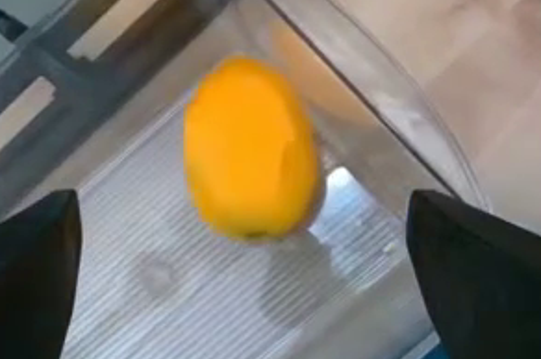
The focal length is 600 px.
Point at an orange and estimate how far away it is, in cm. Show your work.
Location: (251, 156)
Edge pixels: (241, 55), (258, 238)
Apparent span = √((258 − 241)² + (238 − 55)²) = 184 px
Physical span ≈ 7.4 cm
Depth = focal length × physical span ÷ apparent span = 600 × 7.4 ÷ 184 = 24.1 cm
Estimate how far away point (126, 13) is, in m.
0.288
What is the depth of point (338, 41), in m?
0.183
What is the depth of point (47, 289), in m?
0.088
